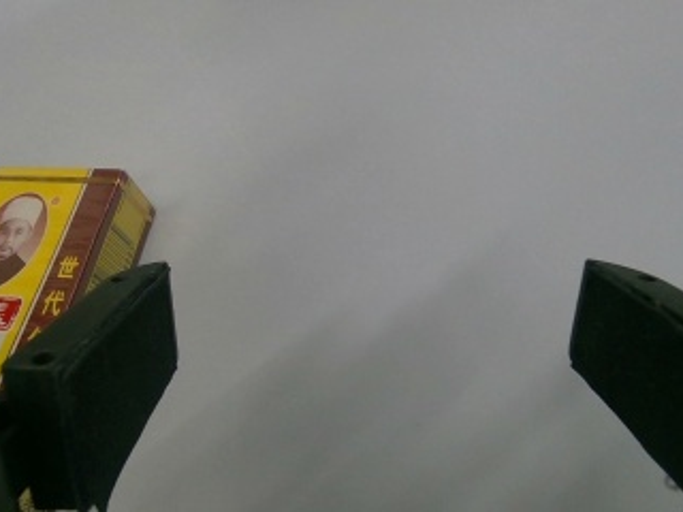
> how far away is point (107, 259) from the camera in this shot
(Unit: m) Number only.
0.14
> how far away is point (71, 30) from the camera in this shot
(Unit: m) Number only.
0.22
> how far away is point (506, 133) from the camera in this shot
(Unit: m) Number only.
0.16
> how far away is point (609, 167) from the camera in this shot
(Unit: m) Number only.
0.15
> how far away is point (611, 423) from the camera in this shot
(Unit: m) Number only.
0.12
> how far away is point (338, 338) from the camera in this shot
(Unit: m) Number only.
0.14
